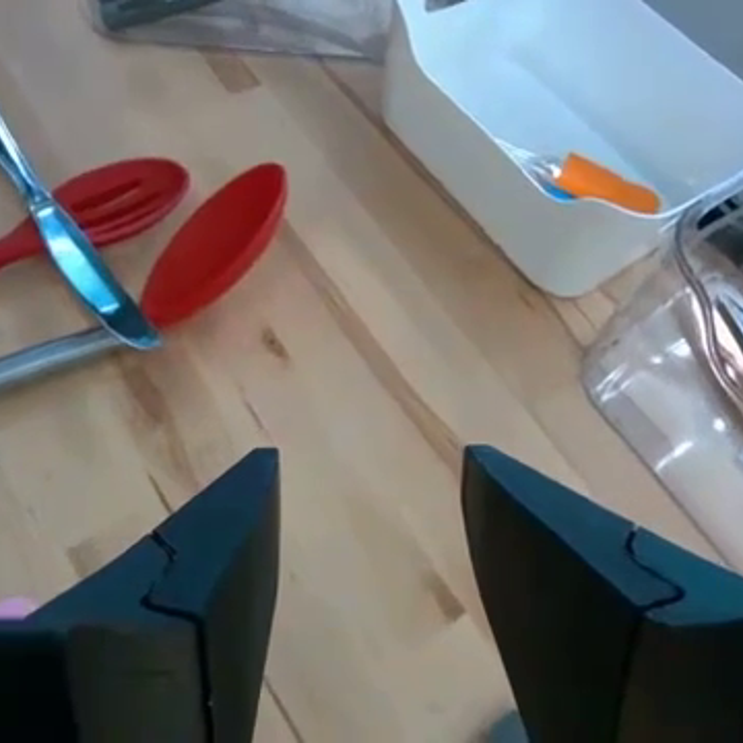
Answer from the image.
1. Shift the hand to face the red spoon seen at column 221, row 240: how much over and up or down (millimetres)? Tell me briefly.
The move is 58 mm to the left and 0 mm up.
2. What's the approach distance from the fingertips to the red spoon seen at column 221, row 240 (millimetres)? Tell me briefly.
Estimated 224 mm.
